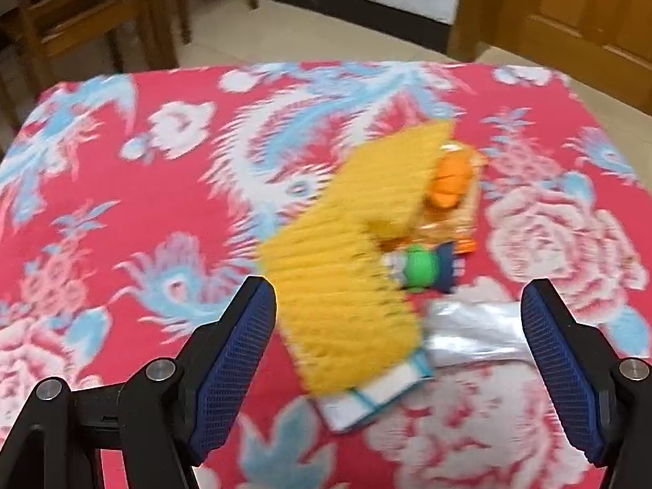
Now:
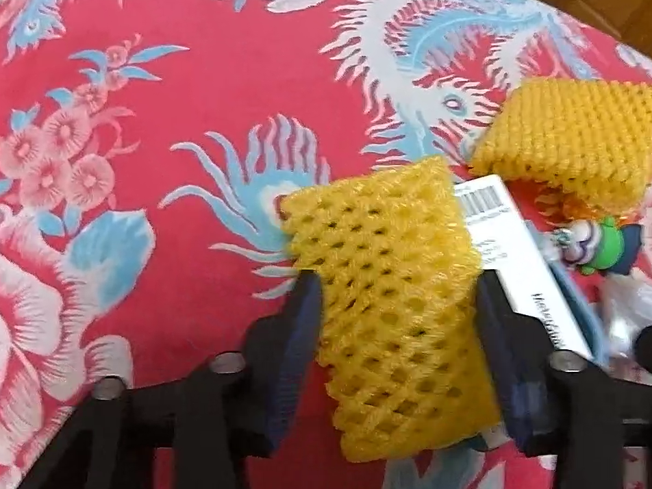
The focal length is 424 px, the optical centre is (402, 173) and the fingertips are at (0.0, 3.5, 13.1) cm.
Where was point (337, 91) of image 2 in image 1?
[211, 205]
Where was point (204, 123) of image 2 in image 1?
[131, 248]
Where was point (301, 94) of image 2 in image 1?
[188, 213]
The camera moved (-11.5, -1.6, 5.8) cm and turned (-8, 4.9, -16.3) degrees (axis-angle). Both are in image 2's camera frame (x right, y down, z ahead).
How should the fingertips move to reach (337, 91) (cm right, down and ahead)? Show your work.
In image 1: (211, 205)
Lens distortion: too large to triangulate
Depth by eye: about 18.9 cm
Right of the camera = (x - centre x) * depth / focal length = (337 - 402) * 18.9 / 424 = -2.9 cm
Down from the camera = (y - centre y) * depth / focal length = (91 - 173) * 18.9 / 424 = -3.7 cm
Offset = (right, down, depth) - fingertips = (-2.9, -3.7, 18.9) - (0.0, 3.5, 13.1) = (-2.9, -7.2, 5.8) cm
Between the fingers? no
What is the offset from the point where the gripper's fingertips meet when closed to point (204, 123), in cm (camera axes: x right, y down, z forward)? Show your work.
In image 1: (131, 248)
Lens distortion: too large to triangulate
Depth by eye: about 15.4 cm
Right of the camera: about -7.8 cm
Down from the camera: about -2.0 cm
Offset = (right, down, depth) - fingertips = (-7.8, -2.0, 15.4) - (0.0, 3.5, 13.1) = (-7.8, -5.5, 2.3) cm
Between the fingers? no
